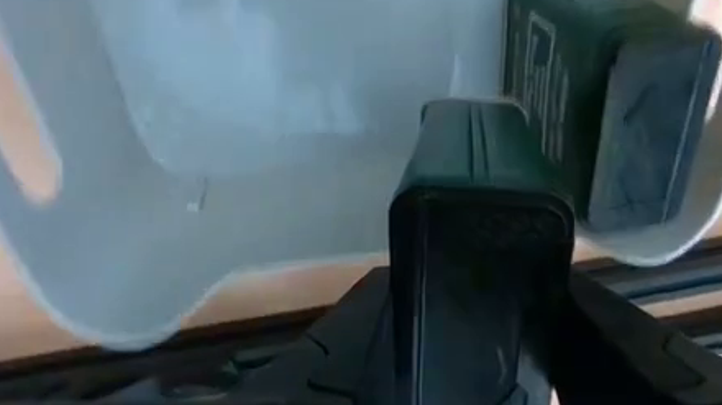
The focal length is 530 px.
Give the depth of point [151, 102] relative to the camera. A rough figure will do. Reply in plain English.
From the look of it, point [151, 102] is 205 mm from the camera.
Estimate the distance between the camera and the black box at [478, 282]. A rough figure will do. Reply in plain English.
The black box at [478, 282] is at a depth of 86 mm.
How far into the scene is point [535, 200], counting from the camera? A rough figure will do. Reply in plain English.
The depth of point [535, 200] is 80 mm.
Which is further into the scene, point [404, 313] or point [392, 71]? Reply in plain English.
Out of point [404, 313] and point [392, 71], the one further from the camera is point [392, 71].
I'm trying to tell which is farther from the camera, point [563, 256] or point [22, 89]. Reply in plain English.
Seen from the camera, of point [563, 256] and point [22, 89] the further one is point [22, 89].
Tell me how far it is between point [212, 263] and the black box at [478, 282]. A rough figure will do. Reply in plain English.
The segment joining point [212, 263] and the black box at [478, 282] has a length of 135 mm.
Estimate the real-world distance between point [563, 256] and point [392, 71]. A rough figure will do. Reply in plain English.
Going straight from point [563, 256] to point [392, 71] covers 137 mm.
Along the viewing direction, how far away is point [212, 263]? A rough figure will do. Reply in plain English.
Measured from the camera, point [212, 263] is 199 mm away.
